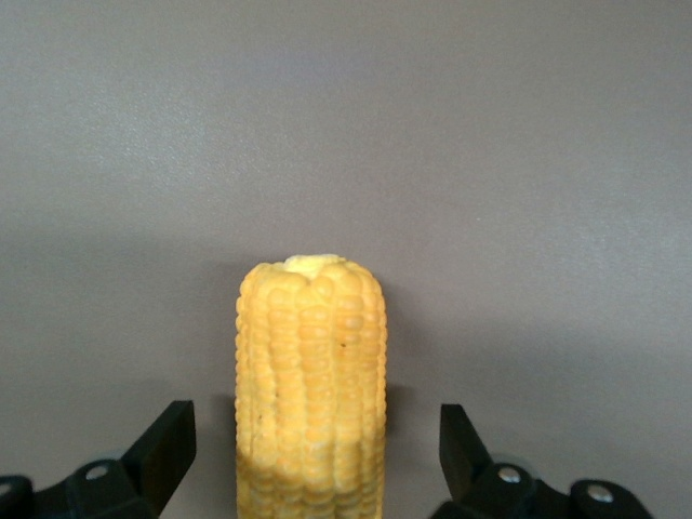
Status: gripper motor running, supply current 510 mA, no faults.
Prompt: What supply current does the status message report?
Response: The reported supply current is 510 mA.

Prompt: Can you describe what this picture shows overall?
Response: A piece of yellow corn with rows of plump kernels is seen against a plain grey surface. Black gripper parts with metal screws or pins show along the bottom of the view. The rest of the scene is empty apart from soft shadows.

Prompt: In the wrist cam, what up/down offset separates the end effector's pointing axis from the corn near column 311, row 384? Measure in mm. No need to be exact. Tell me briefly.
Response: A correction of 29mm up.

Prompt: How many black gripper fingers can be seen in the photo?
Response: Two black gripper fingers can be seen.

